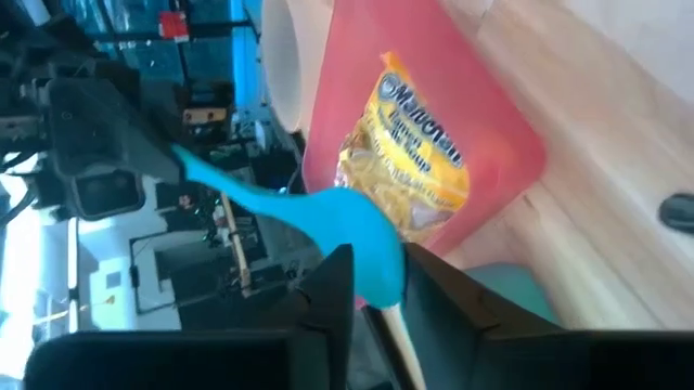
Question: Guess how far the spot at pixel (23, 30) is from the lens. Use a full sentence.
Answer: From the lens, the spot at pixel (23, 30) is about 23.9 cm away.

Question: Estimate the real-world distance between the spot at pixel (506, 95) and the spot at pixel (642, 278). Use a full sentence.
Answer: The spot at pixel (642, 278) lies at a distance from the spot at pixel (506, 95) of about 12.2 cm.

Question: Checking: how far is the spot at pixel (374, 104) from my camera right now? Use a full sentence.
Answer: The estimated depth of the spot at pixel (374, 104) from the camera is 28.7 cm.

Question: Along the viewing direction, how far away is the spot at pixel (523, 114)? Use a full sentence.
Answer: The distance between the lens and the spot at pixel (523, 114) is 21.2 cm.

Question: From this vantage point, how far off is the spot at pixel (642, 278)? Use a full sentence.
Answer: From the lens, the spot at pixel (642, 278) is about 17.1 cm away.

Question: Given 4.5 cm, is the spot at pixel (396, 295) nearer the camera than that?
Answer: No

